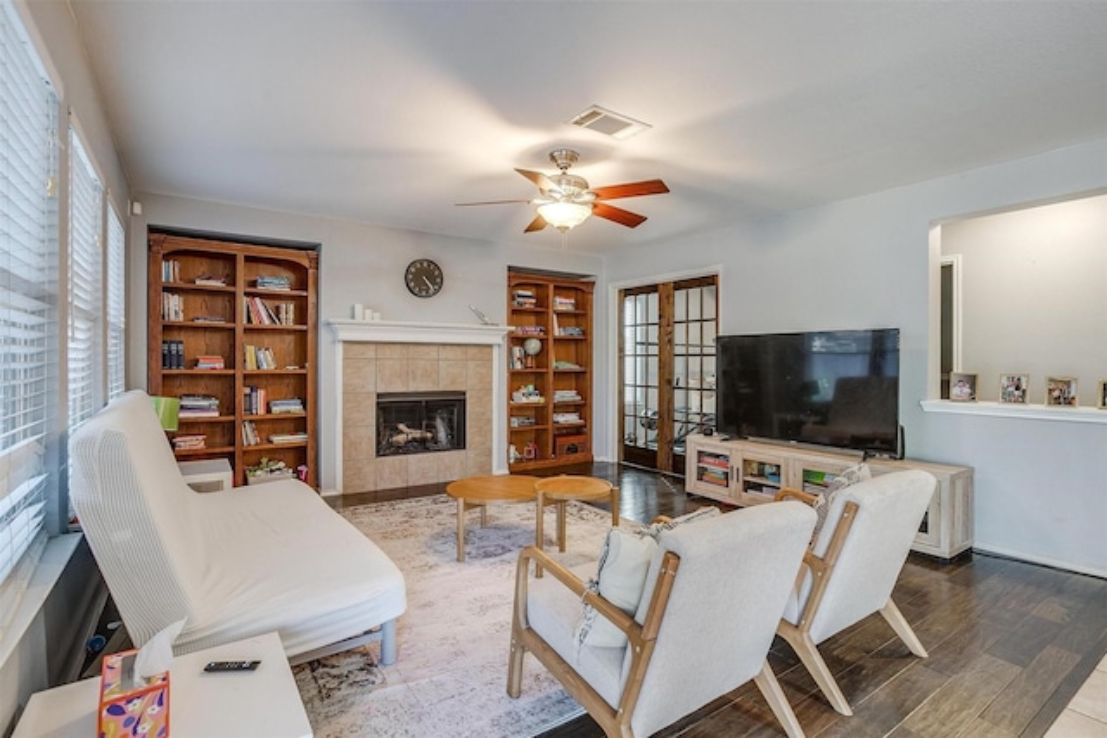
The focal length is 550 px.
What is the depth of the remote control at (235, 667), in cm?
142.9
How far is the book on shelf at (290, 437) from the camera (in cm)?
498.8
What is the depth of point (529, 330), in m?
6.375
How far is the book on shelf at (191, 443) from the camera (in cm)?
458.2
